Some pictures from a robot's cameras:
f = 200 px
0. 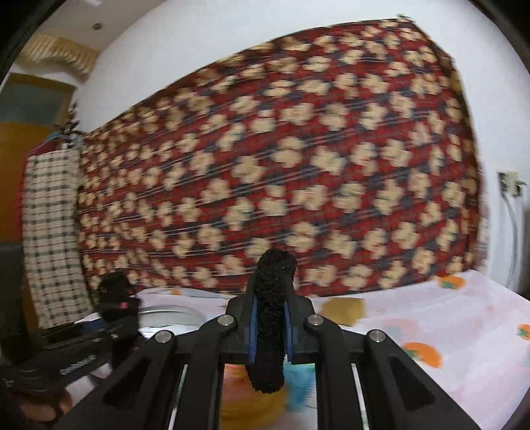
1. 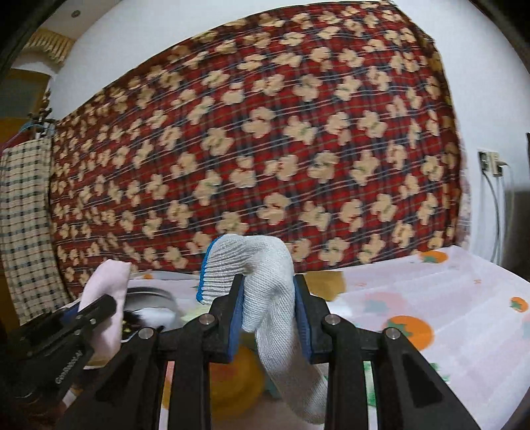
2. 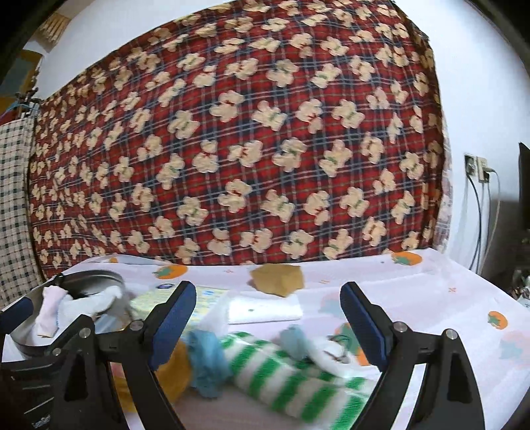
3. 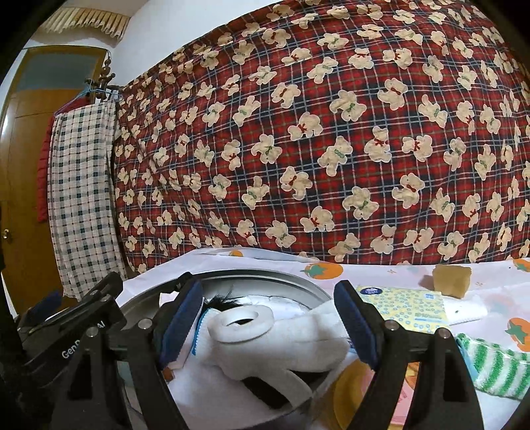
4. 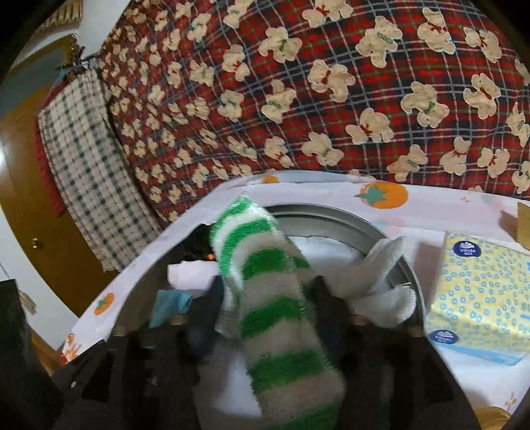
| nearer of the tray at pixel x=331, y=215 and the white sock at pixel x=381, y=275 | white sock |
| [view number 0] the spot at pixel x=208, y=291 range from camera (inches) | 23.4 |
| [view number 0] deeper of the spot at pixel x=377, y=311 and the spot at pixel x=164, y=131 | spot at pixel x=164, y=131 |
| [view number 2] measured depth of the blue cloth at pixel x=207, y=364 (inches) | 6.4 |
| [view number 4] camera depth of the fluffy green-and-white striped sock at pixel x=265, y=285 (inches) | 4.1 |
